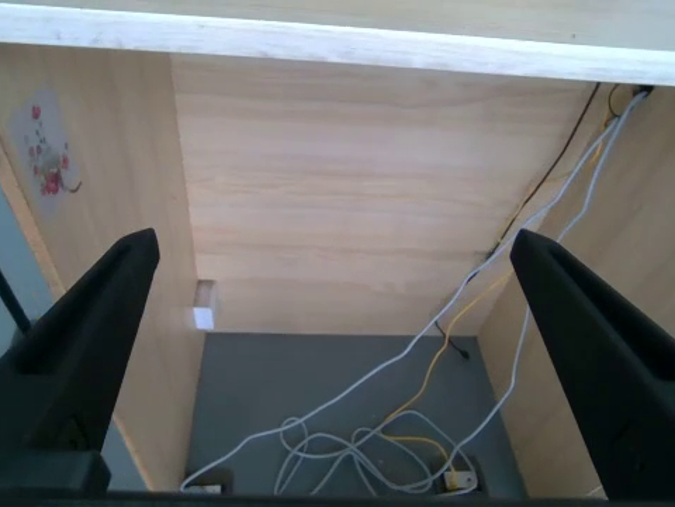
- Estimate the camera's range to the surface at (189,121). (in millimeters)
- Approximately 808mm.
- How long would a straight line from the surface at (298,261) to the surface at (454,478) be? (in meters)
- I get 0.60m.
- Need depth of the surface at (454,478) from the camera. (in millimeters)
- Looks like 1077mm.
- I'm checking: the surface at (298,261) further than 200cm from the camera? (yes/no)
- no
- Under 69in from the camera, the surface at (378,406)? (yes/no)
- yes
